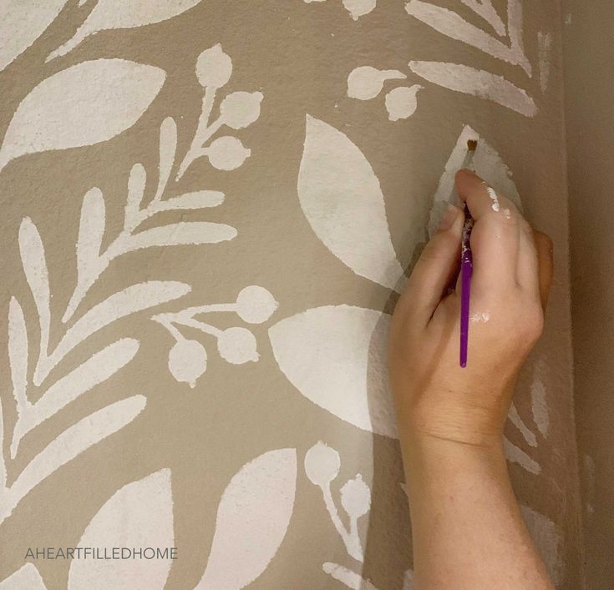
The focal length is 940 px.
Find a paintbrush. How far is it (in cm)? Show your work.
Position in the image: (465, 264)
Edge pixels: (462, 366), (470, 139)
Apparent size = sqrt((470 - 462)^2 + (366 - 139)^2) = 227 px
Physical size: about 15.5 cm
Distance = focal length * physical size / apparent size = 940 * 15.5 / 227 = 64.2 cm
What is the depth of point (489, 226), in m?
0.643
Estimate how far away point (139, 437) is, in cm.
68.5
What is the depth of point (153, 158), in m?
0.701
